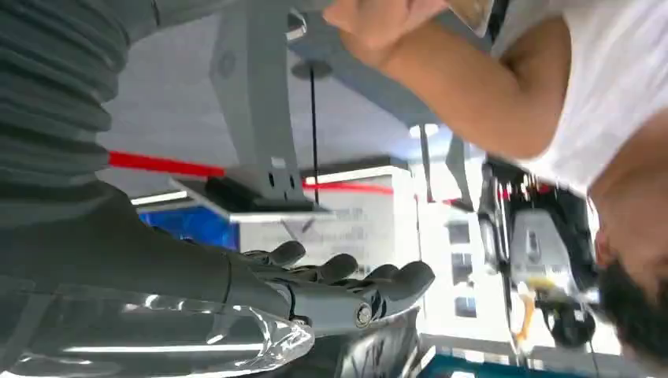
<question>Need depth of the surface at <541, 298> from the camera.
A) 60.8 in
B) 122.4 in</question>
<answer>A) 60.8 in</answer>
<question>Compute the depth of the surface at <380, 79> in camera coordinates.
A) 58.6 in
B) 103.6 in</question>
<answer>B) 103.6 in</answer>
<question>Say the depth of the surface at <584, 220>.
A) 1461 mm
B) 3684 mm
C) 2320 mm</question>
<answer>A) 1461 mm</answer>
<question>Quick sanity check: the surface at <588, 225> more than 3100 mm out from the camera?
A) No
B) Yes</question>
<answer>A) No</answer>
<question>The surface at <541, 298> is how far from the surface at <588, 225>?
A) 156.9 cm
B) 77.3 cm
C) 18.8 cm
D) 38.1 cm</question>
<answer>D) 38.1 cm</answer>
